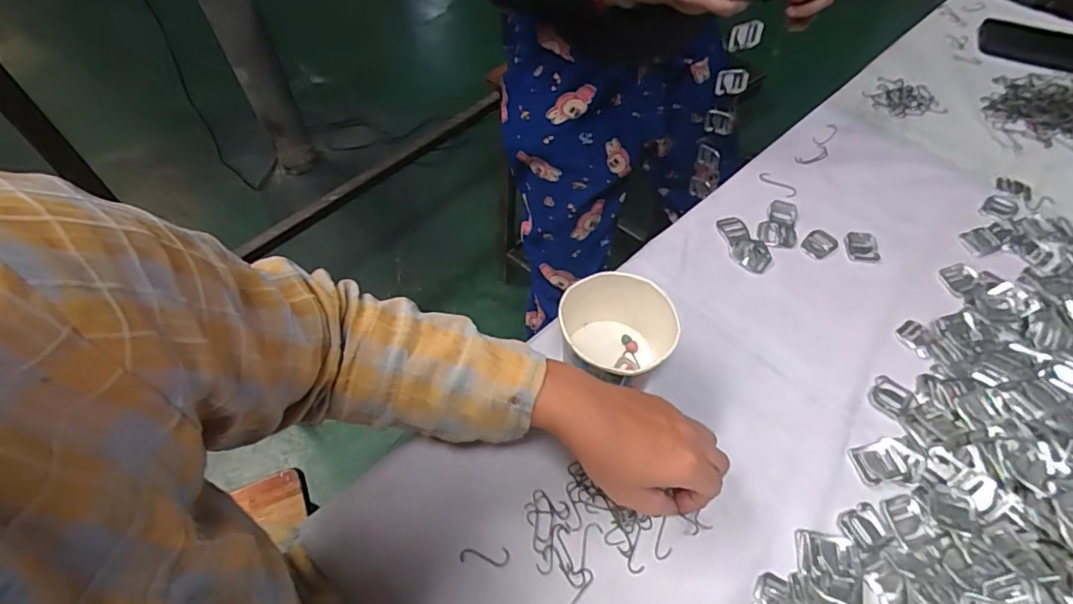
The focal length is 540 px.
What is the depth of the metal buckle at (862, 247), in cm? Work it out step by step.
Endpoints: (844, 247), (878, 247)
Real size: about 3.5 cm
Size in pixels = 878 - 844 = 34 px
Depth = focal length * real size / size in pixels = 540 * 3.5 / 34 = 55.6 cm
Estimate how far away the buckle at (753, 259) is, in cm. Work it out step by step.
Endpoints: (730, 256), (771, 256)
Real size: about 4.2 cm
Size in pixels = 771 - 730 = 41 px
Depth = focal length * real size / size in pixels = 540 * 4.2 / 41 = 55.3 cm
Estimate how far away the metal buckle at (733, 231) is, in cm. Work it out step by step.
Endpoints: (726, 217), (736, 245)
Real size: about 3.1 cm
Size in pixels = sqrt((736 - 726)^2 + (245 - 217)^2) = 30 px
Depth = focal length * real size / size in pixels = 540 * 3.1 / 30 = 55.8 cm
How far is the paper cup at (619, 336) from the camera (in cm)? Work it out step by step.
Endpoints: (560, 327), (680, 327)
Real size: about 10.1 cm
Size in pixels = 680 - 560 = 120 px
Depth = focal length * real size / size in pixels = 540 * 10.1 / 120 = 45.5 cm
